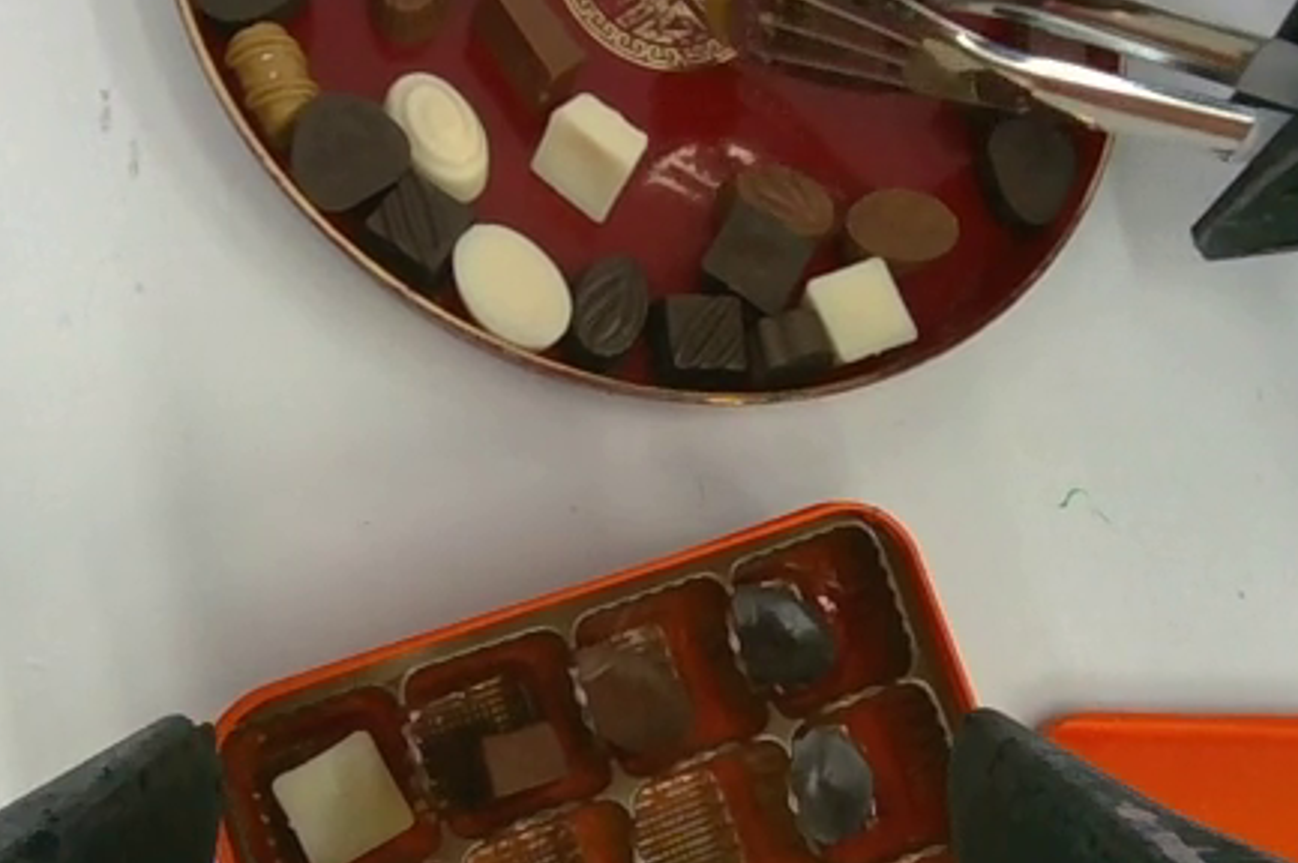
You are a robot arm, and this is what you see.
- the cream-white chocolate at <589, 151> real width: 1.1 inches
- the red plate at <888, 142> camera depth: 16.4 inches
